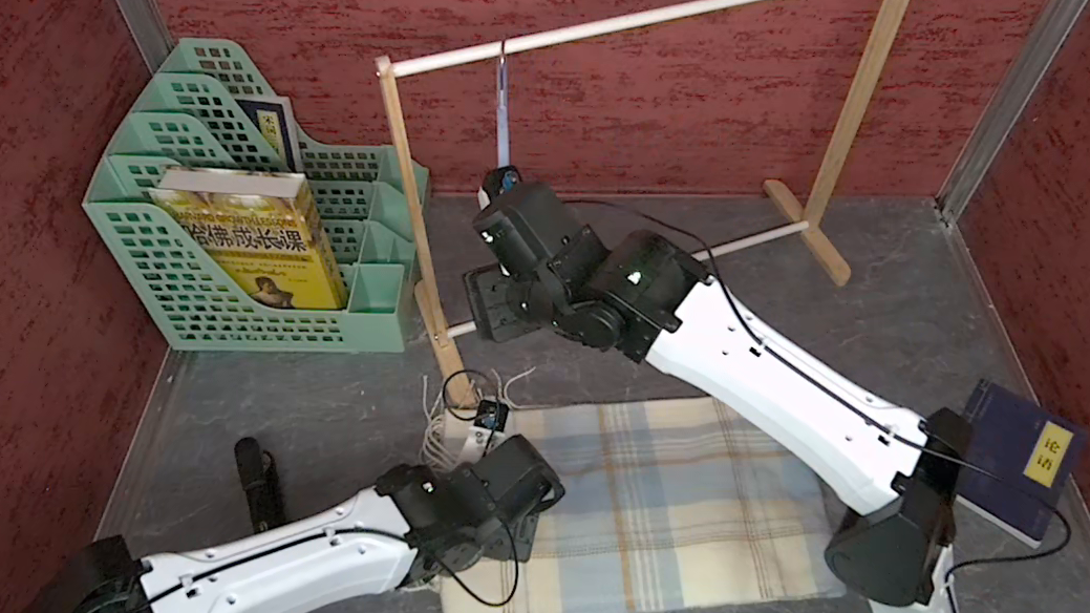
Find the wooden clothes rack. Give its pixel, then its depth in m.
(816, 229), 1.179 m
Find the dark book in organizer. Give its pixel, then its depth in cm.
(273, 118), 110.4 cm
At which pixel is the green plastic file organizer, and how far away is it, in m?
(229, 228), 0.896 m
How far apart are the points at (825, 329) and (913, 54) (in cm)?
40.4
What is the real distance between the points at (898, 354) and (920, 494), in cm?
64.5
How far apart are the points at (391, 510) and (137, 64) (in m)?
0.781
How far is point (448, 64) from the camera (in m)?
0.721
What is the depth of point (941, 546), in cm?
55.9
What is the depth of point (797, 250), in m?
1.173
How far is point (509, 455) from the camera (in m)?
0.653
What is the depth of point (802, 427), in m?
0.495
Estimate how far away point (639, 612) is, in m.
0.824
